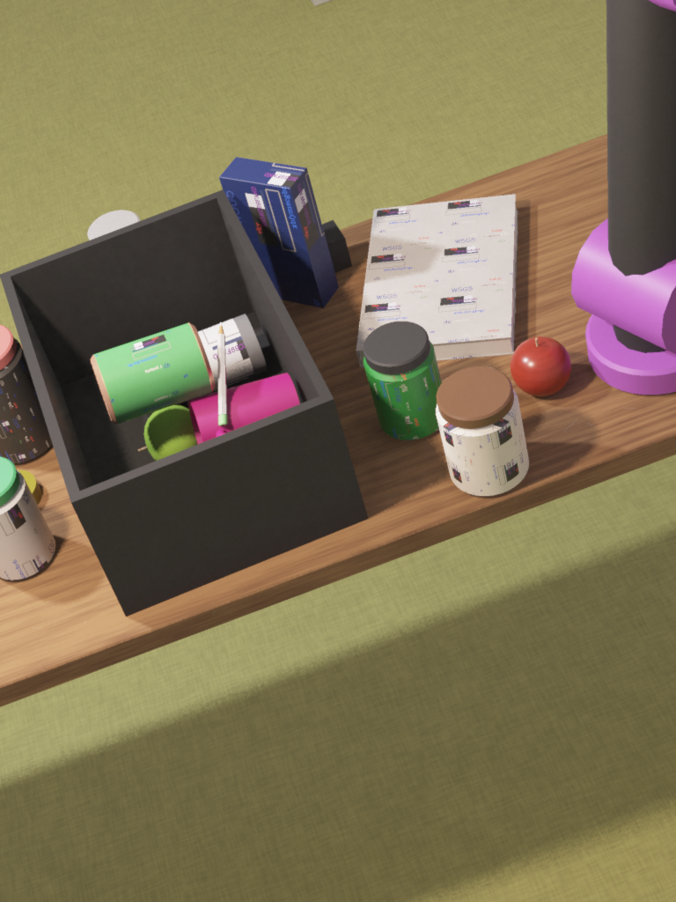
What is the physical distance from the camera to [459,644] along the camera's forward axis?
94.07 inches

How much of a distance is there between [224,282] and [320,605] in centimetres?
79.5

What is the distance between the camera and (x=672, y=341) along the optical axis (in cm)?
159.8

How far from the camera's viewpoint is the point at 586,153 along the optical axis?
1960 mm

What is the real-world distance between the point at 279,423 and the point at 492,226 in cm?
49.0

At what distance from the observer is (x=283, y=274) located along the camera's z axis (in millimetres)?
1848

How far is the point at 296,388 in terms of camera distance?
1.713m

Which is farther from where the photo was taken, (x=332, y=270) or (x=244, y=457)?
(x=332, y=270)

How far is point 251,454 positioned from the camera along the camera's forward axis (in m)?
1.509

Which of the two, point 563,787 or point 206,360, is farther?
point 563,787

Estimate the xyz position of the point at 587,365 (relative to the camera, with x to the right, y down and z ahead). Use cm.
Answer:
(26.4, -9.1, 170.5)

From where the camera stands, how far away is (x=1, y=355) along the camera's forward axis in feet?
5.530

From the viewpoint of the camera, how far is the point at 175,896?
2193 millimetres

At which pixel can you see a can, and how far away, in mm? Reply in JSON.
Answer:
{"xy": [153, 373], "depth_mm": 1596}

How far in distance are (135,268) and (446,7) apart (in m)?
2.067

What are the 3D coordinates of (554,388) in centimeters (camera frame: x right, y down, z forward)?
(22.2, -6.5, 165.8)

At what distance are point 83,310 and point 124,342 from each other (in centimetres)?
6.9

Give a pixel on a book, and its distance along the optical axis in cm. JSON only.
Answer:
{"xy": [445, 275], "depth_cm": 181.6}

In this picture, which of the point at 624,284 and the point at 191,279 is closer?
the point at 624,284
